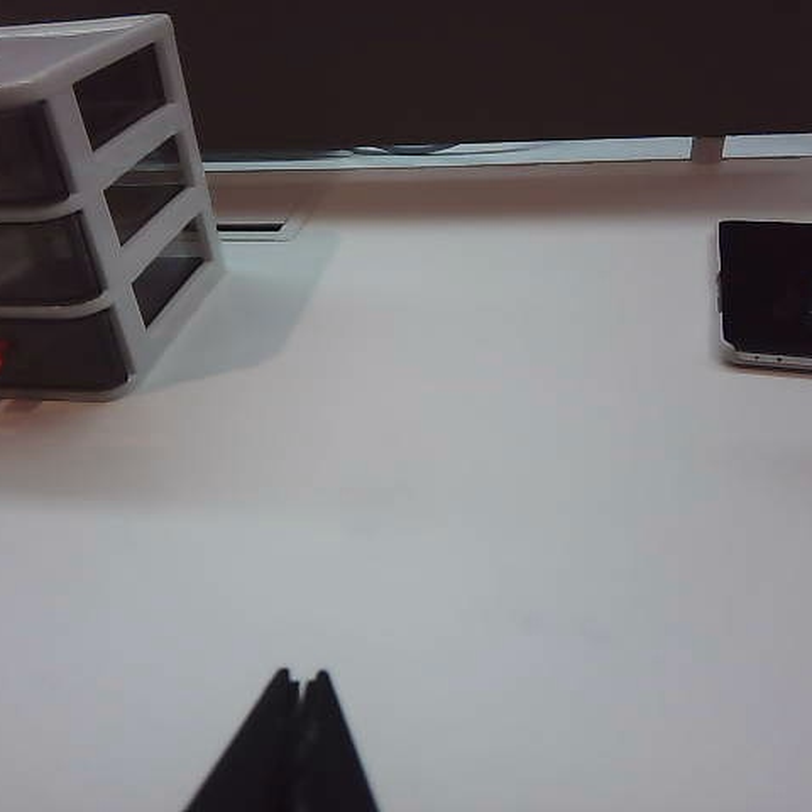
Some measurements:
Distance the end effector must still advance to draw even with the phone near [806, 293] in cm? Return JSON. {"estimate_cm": 32.7}
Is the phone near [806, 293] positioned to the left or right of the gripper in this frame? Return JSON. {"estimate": "right"}
